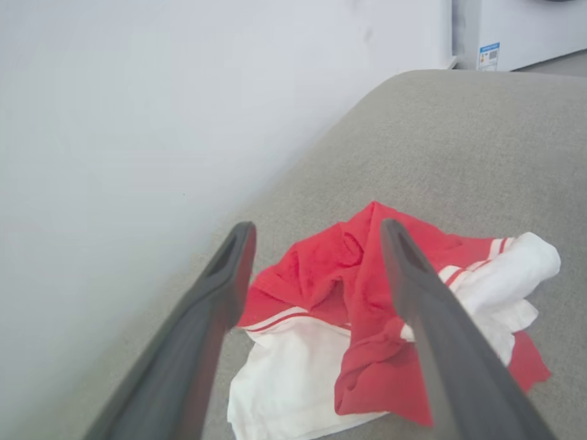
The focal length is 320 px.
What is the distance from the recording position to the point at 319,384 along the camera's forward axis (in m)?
0.248

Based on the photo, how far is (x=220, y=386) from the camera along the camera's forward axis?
0.276m

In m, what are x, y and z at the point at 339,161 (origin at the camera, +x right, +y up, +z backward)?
(0.066, 0.085, -0.450)

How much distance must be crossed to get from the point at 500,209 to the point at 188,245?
1.574 feet

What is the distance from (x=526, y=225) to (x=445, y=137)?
0.573 ft

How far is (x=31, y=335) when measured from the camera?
0.447 m

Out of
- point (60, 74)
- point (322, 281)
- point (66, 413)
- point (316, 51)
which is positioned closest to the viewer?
point (322, 281)

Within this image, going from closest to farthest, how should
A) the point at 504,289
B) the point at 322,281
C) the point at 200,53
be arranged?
the point at 504,289 → the point at 322,281 → the point at 200,53

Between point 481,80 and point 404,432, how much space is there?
53.1 centimetres

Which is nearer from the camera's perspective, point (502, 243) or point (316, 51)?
point (502, 243)

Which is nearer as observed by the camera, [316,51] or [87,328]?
[87,328]

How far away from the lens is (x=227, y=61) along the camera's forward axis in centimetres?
51.2

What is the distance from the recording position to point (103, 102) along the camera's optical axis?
419 millimetres

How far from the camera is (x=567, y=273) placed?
0.791 ft

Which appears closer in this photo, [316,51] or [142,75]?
[142,75]

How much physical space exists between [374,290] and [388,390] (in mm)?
61

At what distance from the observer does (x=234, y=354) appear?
29.3 cm

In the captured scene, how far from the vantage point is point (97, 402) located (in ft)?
1.041

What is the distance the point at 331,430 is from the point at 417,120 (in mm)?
415

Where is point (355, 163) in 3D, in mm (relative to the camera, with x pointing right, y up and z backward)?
(85, 79, -430)

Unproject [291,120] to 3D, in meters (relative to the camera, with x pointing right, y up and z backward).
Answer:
(-0.005, 0.204, -0.640)

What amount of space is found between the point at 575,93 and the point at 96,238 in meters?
0.703

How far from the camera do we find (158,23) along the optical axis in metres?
0.428
